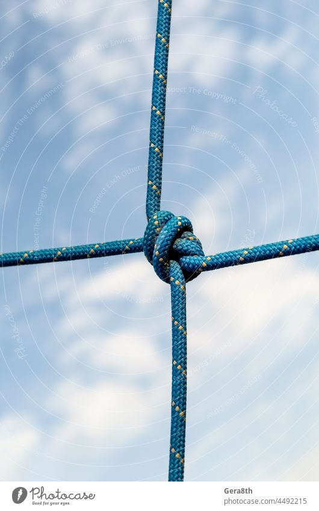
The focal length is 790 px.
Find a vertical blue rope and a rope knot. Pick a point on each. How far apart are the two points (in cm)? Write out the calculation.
Vertical blue rope: at (177, 372), depth ≈ 52.0 cm
Rope knot: at (170, 243), depth ≈ 54.5 cm
Offset in the image plane ≈ 8.5 cm
Depth offset = 54.5 - 52.0 = 2.5 cm
Straight-line distance = √(offset in the image plane² + depth offset²) = √(8.5² + 2.5²) = 8.9 cm
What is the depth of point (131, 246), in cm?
57.0
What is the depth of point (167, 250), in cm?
54.4
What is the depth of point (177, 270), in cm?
54.3
